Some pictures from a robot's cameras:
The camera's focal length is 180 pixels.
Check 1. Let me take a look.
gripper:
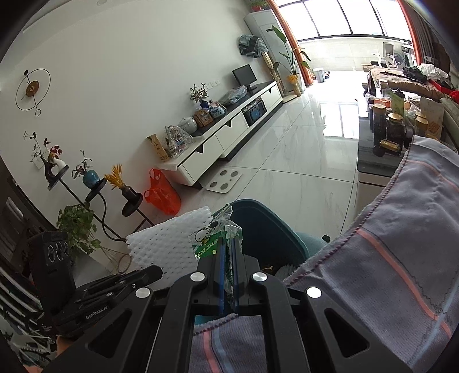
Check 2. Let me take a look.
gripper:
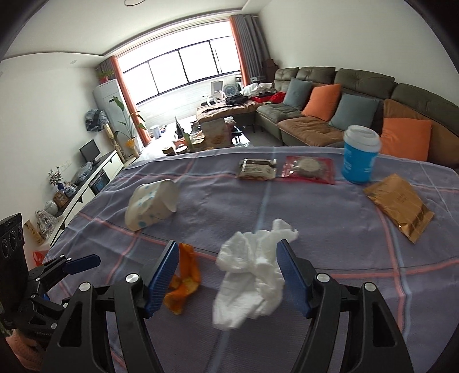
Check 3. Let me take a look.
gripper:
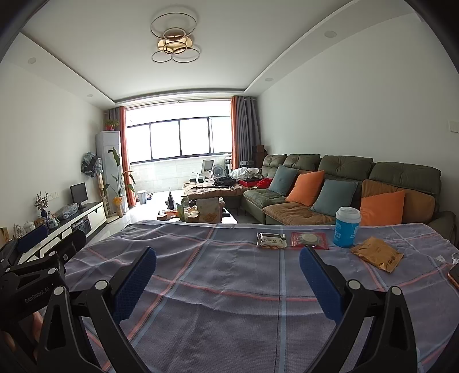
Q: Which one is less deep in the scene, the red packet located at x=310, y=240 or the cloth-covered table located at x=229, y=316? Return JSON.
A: {"estimate": "cloth-covered table"}
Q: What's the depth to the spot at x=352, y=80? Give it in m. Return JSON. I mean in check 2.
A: {"estimate_m": 1.0}
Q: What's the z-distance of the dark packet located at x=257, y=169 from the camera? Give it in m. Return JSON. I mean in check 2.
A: {"estimate_m": 0.3}
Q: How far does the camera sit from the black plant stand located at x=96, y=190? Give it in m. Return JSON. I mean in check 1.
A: {"estimate_m": 1.0}
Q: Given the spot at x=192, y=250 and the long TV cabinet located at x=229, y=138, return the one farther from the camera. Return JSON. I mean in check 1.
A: {"estimate": "long TV cabinet located at x=229, y=138"}
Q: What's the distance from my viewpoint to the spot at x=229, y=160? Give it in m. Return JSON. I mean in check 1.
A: {"estimate_m": 1.8}
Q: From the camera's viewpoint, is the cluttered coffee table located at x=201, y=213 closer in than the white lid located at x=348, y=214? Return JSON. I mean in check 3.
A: {"estimate": false}
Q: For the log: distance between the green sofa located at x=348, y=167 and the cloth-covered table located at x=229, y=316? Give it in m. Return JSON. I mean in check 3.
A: {"estimate_m": 1.7}
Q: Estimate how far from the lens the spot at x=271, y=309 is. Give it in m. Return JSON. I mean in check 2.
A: {"estimate_m": 0.1}
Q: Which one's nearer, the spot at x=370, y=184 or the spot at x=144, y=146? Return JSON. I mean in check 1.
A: {"estimate": "spot at x=370, y=184"}
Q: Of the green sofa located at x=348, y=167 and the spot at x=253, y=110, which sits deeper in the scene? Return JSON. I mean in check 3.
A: {"estimate": "spot at x=253, y=110"}
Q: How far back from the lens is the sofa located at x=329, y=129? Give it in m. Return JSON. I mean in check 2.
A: {"estimate_m": 1.1}
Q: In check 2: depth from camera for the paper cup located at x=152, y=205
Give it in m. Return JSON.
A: {"estimate_m": 0.2}
